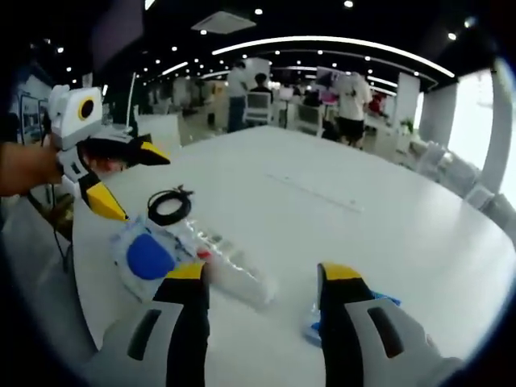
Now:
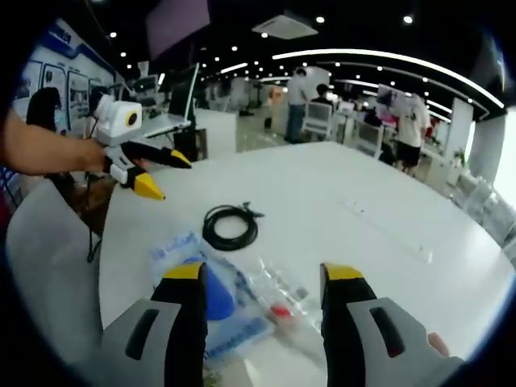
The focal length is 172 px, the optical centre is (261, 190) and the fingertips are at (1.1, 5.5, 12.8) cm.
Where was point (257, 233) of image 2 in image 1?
[190, 208]
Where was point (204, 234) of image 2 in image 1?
[149, 215]
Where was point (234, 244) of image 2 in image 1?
[172, 218]
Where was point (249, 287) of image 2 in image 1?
[184, 247]
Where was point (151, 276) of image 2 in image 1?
[113, 258]
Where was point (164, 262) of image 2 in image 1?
[121, 243]
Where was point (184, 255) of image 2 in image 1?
[135, 233]
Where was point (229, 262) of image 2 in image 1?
[168, 231]
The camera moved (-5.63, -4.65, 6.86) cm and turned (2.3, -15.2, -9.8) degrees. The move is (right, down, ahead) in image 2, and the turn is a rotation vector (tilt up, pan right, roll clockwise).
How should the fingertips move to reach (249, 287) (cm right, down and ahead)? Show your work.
In image 1: (184, 247)
Lens distortion: too large to triangulate
Depth by eye ≈ 21.3 cm
Right of the camera ≈ -1.7 cm
Down from the camera ≈ 13.6 cm
From the fingertips = (right, down, depth) - fingertips = (-1.7, 13.6, 21.3) - (1.1, 5.5, 12.8) = (-2.8, 8.1, 8.5) cm
Would closing now pinch that exact spot? no
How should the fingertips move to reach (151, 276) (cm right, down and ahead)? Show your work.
In image 1: (113, 258)
Lens distortion: too large to triangulate
Depth by eye ≈ 20.7 cm
Right of the camera ≈ -17.5 cm
Down from the camera ≈ 13.9 cm
From the fingertips = (right, down, depth) - fingertips = (-17.5, 13.9, 20.7) - (1.1, 5.5, 12.8) = (-18.6, 8.4, 7.9) cm
Would closing now pinch that exact spot? no
